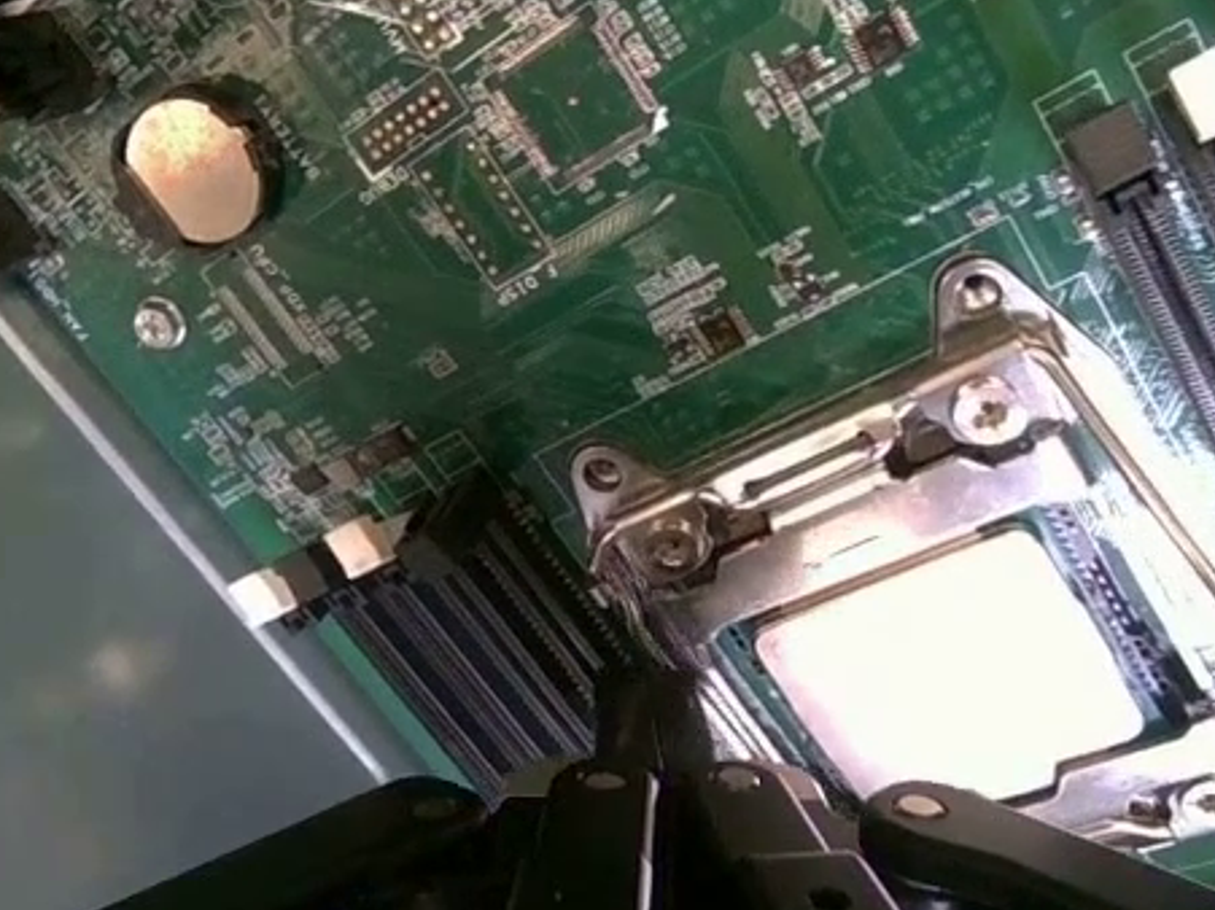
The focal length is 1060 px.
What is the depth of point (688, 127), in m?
0.131
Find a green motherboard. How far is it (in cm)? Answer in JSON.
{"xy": [513, 125], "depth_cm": 13.6}
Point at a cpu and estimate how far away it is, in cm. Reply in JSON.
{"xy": [946, 663], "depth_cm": 14.6}
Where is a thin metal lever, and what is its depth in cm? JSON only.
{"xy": [650, 623], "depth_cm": 15.9}
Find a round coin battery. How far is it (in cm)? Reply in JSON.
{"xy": [198, 170], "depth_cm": 14.3}
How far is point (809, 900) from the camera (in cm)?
8.3
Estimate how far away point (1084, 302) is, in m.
0.129
